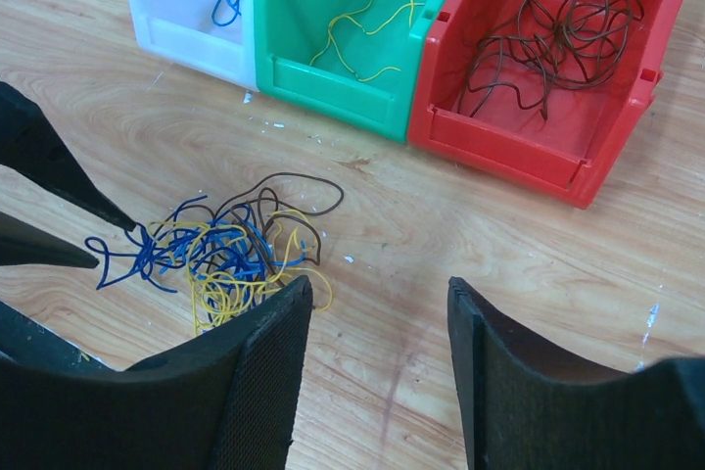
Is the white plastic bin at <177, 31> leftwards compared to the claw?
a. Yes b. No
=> a
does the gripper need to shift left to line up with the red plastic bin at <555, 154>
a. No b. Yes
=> a
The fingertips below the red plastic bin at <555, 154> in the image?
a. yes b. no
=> a
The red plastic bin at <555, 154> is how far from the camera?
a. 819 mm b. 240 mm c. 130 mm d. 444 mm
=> b
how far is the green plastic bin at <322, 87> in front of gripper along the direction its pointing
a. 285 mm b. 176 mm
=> b
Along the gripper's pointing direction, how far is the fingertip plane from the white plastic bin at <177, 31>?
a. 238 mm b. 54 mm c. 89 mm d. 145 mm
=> a
